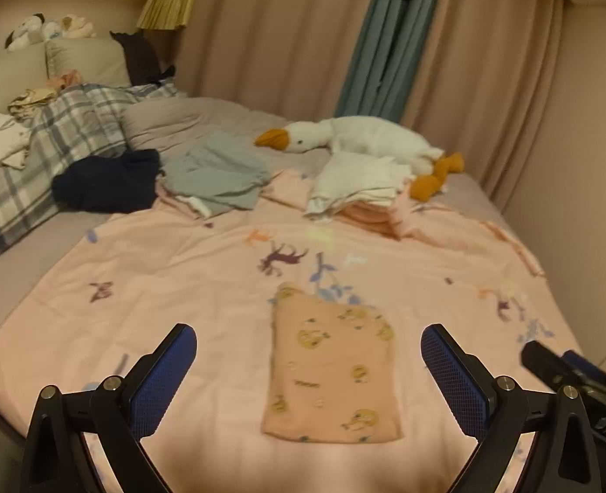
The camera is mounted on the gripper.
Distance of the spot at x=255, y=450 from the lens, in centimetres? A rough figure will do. About 24 centimetres.
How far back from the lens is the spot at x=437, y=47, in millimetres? 999 millimetres, roughly.
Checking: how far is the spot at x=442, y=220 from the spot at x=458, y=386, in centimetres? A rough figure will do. approx 79 centimetres
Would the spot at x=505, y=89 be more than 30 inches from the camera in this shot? Yes
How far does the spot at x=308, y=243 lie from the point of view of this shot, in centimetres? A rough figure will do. Approximately 60 centimetres.
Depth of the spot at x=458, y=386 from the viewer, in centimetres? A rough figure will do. 7 centimetres or so.
